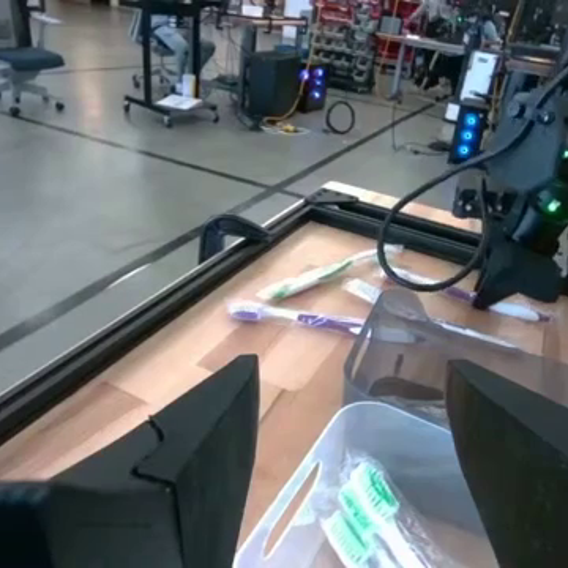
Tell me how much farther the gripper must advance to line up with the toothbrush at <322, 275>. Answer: 0.427 m
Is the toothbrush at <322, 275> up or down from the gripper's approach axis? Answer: down
